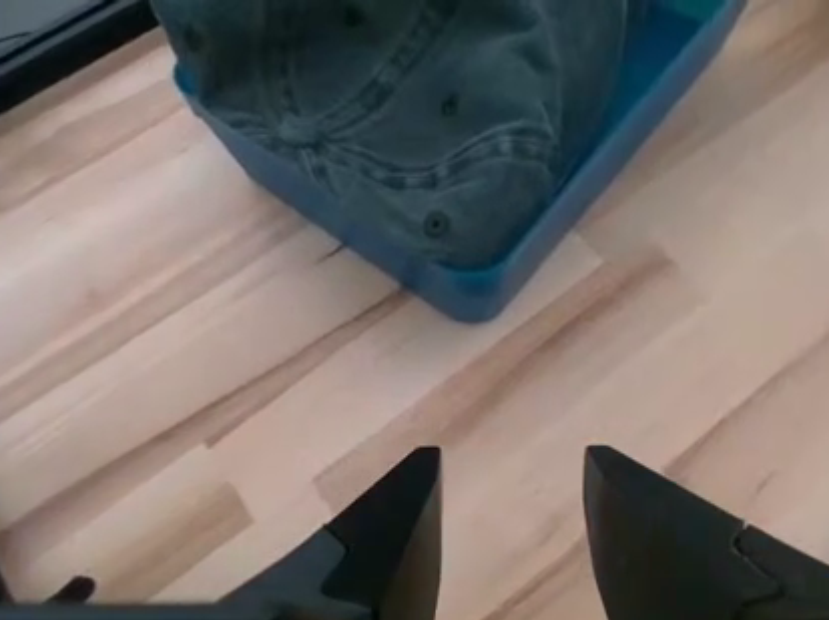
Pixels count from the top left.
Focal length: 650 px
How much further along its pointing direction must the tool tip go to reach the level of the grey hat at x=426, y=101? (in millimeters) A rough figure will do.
Around 211 mm

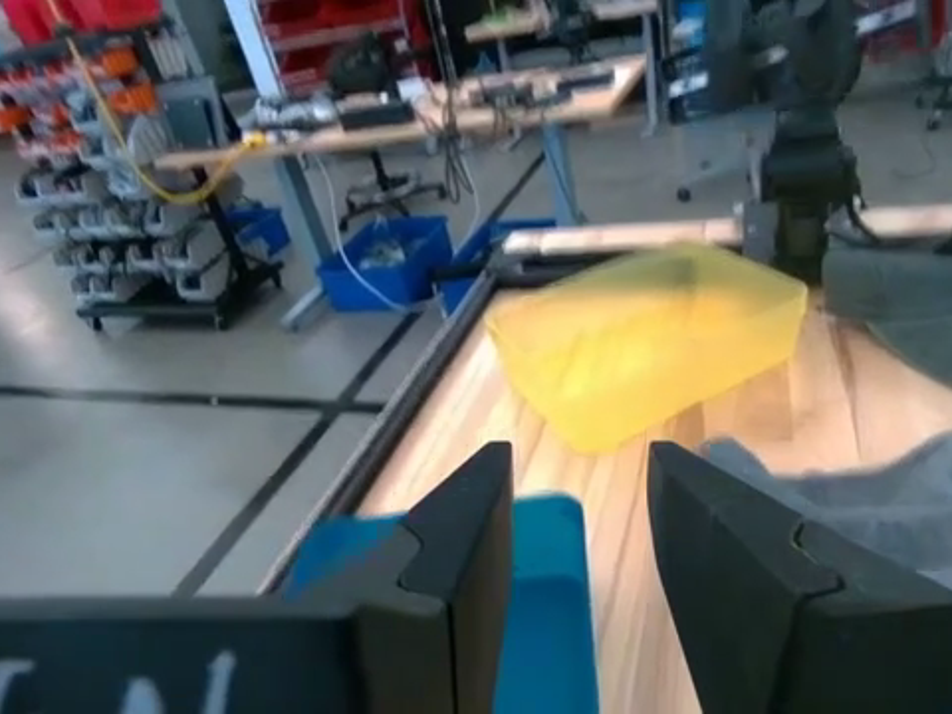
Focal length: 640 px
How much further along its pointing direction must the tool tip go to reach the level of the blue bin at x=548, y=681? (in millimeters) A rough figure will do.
Around 198 mm

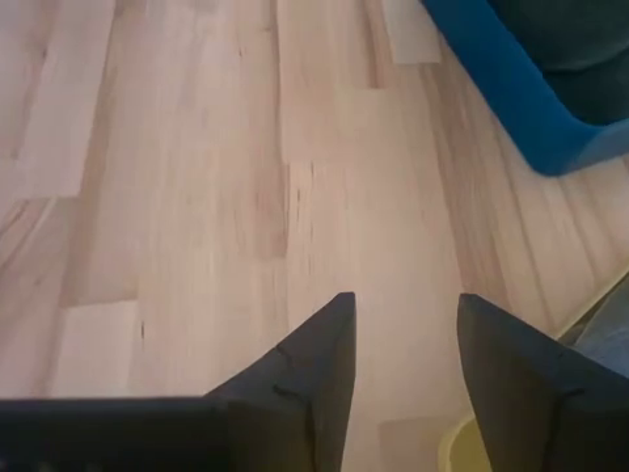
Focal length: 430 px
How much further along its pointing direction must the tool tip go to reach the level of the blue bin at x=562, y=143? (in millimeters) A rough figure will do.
Around 181 mm

